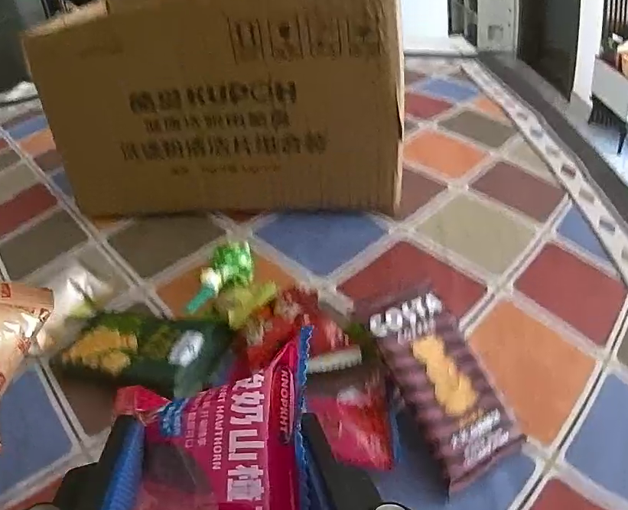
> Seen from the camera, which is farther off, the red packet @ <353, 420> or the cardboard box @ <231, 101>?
The cardboard box.
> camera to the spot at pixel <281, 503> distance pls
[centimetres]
9.0 cm.
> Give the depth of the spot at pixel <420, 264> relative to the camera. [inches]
11.0 in.
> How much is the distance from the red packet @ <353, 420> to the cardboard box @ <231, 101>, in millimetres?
190 mm.
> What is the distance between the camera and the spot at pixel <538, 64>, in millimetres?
3000 mm.
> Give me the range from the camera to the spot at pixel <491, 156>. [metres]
0.384 m.
